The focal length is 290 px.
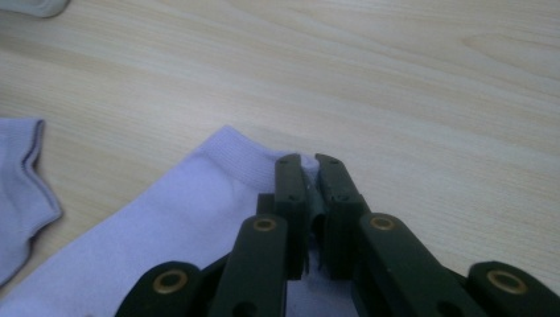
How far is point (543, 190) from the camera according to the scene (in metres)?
0.133

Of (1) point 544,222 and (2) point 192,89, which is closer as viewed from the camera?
(1) point 544,222

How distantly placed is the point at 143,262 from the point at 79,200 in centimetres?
7.7

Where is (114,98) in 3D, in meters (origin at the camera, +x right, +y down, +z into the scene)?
(-0.100, -0.036, 0.173)

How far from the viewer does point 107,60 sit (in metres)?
0.182

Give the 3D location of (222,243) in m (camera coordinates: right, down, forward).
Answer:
(-0.023, 0.034, 0.115)

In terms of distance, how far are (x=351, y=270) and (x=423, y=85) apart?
0.119 metres

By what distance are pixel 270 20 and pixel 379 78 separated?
0.076 meters

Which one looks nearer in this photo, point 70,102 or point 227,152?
point 227,152

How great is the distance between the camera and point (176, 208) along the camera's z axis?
0.118m

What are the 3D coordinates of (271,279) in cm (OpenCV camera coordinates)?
(-0.1, 2.1, 5.1)

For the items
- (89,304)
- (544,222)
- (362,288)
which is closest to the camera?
(362,288)

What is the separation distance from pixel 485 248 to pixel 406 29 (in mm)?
122

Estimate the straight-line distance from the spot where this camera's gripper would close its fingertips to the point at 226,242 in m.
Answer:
0.041

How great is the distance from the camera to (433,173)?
0.140 metres

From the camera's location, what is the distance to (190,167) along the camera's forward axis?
0.486 ft

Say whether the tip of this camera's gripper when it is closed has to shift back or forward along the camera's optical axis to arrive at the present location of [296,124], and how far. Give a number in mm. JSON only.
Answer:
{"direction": "forward", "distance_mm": 43}

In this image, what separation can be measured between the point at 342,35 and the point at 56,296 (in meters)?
0.188

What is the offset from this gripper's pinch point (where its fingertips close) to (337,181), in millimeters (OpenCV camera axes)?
(9, 1, -25)

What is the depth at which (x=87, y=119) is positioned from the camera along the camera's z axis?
17.1 centimetres

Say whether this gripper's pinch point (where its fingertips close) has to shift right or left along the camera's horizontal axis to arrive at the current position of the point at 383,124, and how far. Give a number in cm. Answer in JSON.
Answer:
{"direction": "right", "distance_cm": 4.6}

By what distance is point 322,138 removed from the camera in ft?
0.497

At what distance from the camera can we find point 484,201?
13.4 cm

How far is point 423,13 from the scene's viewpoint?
0.165 meters

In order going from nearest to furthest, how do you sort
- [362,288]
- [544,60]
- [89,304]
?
[362,288] < [89,304] < [544,60]

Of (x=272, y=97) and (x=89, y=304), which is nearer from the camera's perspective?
(x=89, y=304)

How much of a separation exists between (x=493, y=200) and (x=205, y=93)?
0.158 m
